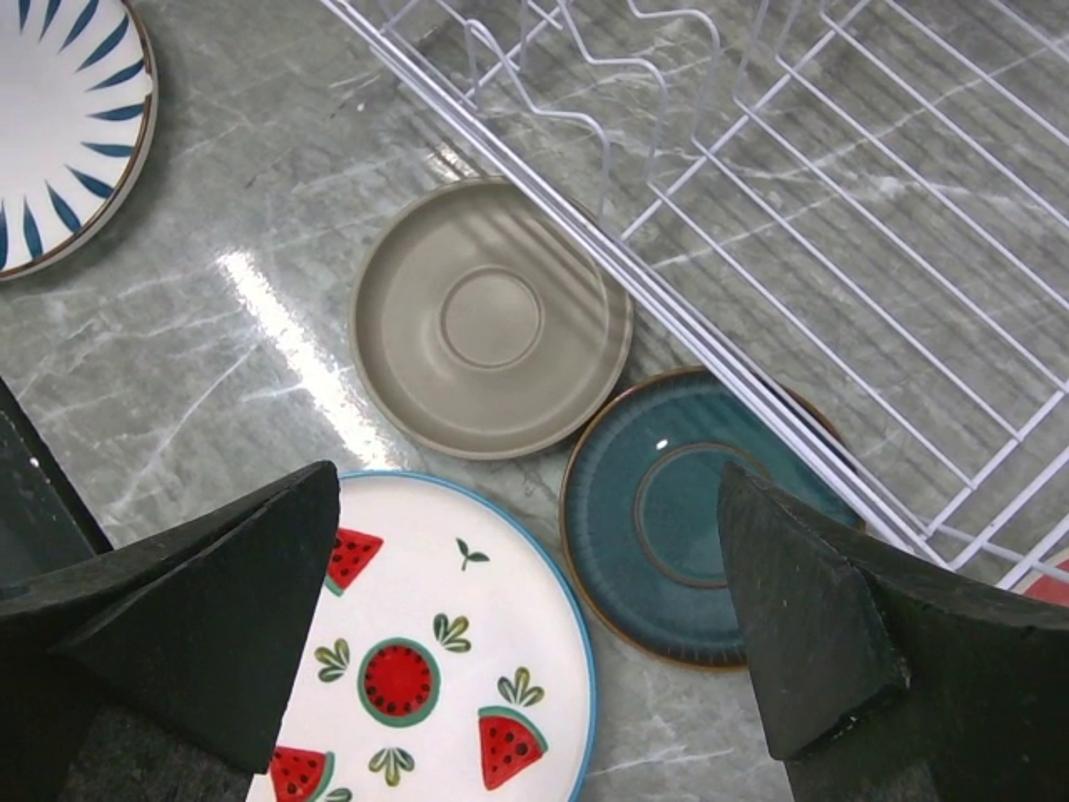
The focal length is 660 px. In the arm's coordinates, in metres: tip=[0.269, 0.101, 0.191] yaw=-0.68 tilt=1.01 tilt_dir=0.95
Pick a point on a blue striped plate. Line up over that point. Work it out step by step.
Blue striped plate: pixel (75, 57)
Where the gripper would land: (575, 482)
Gap right in the image ≈ -0.288 m
Gap up in the image ≈ 0.244 m
Image right, in the arm's axes = (cos(yaw), sin(yaw)) = (cos(-0.68), sin(-0.68)) = (0.778, -0.629)
Image up, in the arm's axes = (-sin(yaw), cos(yaw)) = (0.629, 0.778)
Move = gap right × image right + gap up × image up = -0.288 × (0.778, -0.629) + 0.244 × (0.629, 0.778) = (-0.071, 0.371) m
Target = tip + move = (0.269, 0.101) + (-0.071, 0.371) = (0.198, 0.472) m
Length of the move = √((-0.071)² + 0.371²) = 0.378 m
Lined up already (within 0.02 m)? 0.378 ≥ 0.02, so no
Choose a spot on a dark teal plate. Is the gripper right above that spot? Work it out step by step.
Dark teal plate: pixel (640, 493)
Where the gripper would land: (575, 482)
Gap right in the image ≈ 0.031 m
Gap up in the image ≈ -0.005 m
Image right, in the arm's axes = (cos(yaw), sin(yaw)) = (cos(-0.68), sin(-0.68)) = (0.778, -0.629)
Image up, in the arm's axes = (-sin(yaw), cos(yaw)) = (0.629, 0.778)
Move = gap right × image right + gap up × image up = 0.031 × (0.778, -0.629) + (-0.005) × (0.629, 0.778) = (0.021, -0.023) m
Target = tip + move = (0.269, 0.101) + (0.021, -0.023) = (0.290, 0.078) m
Length of the move = √(0.021² + (-0.023)²) = 0.031 m
Lined up (within 0.02 m)? 0.031 ≥ 0.02, so no
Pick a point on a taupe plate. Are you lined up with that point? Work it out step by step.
Taupe plate: pixel (491, 333)
Where the gripper would land: (575, 482)
Gap right in the image ≈ -0.043 m
Gap up in the image ≈ 0.077 m
Image right, in the arm's axes = (cos(yaw), sin(yaw)) = (cos(-0.68), sin(-0.68)) = (0.778, -0.629)
Image up, in the arm's axes = (-sin(yaw), cos(yaw)) = (0.629, 0.778)
Move = gap right × image right + gap up × image up = -0.043 × (0.778, -0.629) + 0.077 × (0.629, 0.778) = (0.015, 0.087) m
Target = tip + move = (0.269, 0.101) + (0.015, 0.087) = (0.284, 0.188) m
Length of the move = √(0.015² + 0.087²) = 0.088 m
Lined up (within 0.02 m)? 0.088 ≥ 0.02, so no
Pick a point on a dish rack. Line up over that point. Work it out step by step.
Dish rack: pixel (822, 184)
Where the gripper would land: (575, 482)
Gap right in the image ≈ 0.128 m
Gap up in the image ≈ 0.151 m
Image right, in the arm's axes = (cos(yaw), sin(yaw)) = (cos(-0.68), sin(-0.68)) = (0.778, -0.629)
Image up, in the arm's axes = (-sin(yaw), cos(yaw)) = (0.629, 0.778)
Move = gap right × image right + gap up × image up = 0.128 × (0.778, -0.629) + 0.151 × (0.629, 0.778) = (0.195, 0.037) m
Target = tip + move = (0.269, 0.101) + (0.195, 0.037) = (0.464, 0.138) m
Length of the move = √(0.195² + 0.037²) = 0.198 m
Lined up already (within 0.02 m)? 0.198 ≥ 0.02, so no
